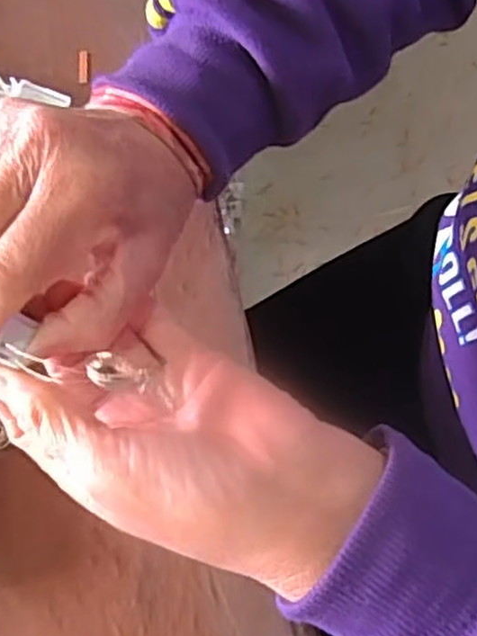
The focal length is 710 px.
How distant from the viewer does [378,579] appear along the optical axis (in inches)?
8.83

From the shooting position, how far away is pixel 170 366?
0.29 metres

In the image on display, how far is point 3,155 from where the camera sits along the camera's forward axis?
0.24 m

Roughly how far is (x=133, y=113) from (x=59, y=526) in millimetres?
181

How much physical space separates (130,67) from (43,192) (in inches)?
3.74

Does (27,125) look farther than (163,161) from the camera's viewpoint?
No

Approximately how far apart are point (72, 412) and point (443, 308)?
188 mm

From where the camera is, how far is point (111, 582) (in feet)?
1.04

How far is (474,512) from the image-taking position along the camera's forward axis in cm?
24.3

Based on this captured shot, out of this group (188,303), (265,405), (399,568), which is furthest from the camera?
(188,303)

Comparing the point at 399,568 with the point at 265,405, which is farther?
the point at 265,405

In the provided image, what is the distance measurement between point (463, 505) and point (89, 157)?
0.563 feet

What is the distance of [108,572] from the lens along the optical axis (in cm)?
32.0

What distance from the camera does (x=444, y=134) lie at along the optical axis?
1.19 meters

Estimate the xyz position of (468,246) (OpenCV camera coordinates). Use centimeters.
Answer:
(10.3, -3.2, 30.5)

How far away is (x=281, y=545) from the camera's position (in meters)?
0.23

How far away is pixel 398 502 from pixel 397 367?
33.0cm

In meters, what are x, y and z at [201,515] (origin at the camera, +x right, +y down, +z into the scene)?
(-0.011, 0.061, 0.227)

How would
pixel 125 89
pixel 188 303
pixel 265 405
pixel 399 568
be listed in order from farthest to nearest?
pixel 188 303, pixel 125 89, pixel 265 405, pixel 399 568

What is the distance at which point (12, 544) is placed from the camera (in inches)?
12.97

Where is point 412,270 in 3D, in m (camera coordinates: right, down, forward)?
(0.141, -0.039, 0.559)

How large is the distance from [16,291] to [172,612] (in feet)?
0.52

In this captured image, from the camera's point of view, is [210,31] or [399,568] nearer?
[399,568]
